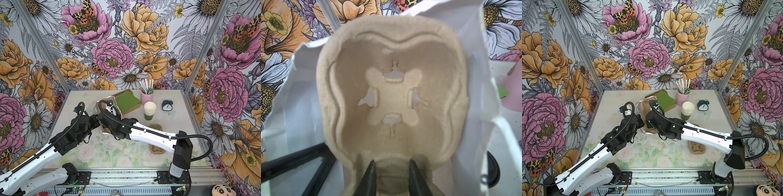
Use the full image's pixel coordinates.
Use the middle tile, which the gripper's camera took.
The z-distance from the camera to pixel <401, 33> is 73mm.
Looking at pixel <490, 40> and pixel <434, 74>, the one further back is pixel <490, 40>.
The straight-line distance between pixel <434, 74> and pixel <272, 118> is 137mm.
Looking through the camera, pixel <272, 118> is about 91mm away.
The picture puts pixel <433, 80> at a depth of 90mm.
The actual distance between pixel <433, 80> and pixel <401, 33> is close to 42mm.
